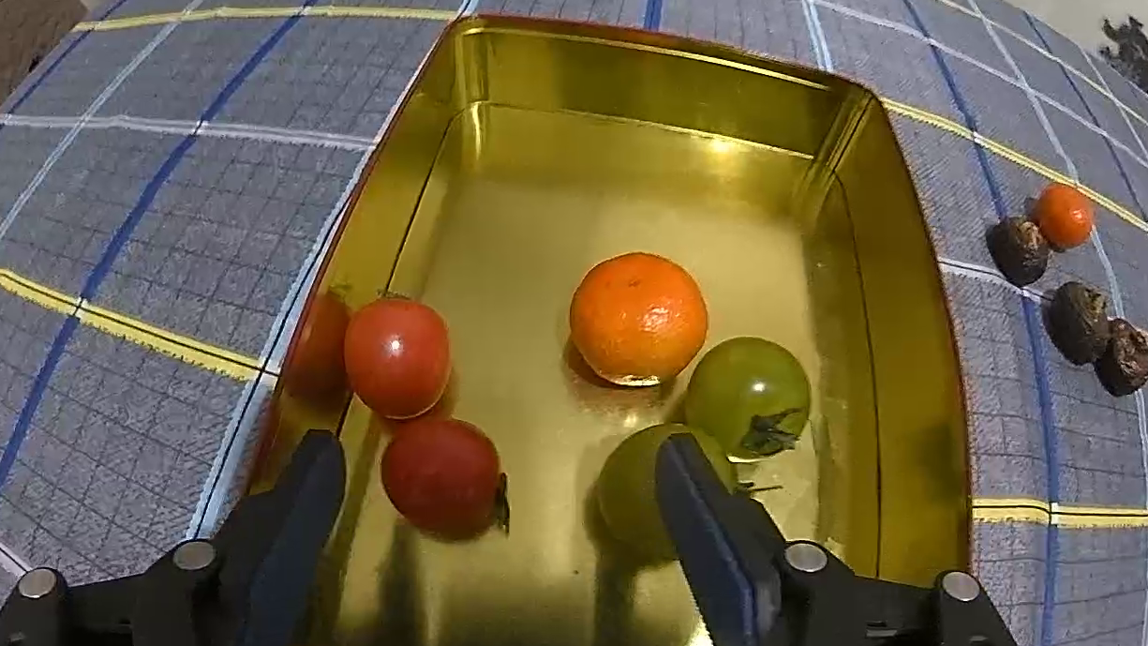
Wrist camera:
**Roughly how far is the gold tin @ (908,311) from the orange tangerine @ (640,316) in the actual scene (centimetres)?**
9.5 cm.

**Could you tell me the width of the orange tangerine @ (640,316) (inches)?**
1.6 in.

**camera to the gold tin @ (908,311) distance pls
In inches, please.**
6.0 in.

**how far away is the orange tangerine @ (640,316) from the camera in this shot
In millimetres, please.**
154 mm.

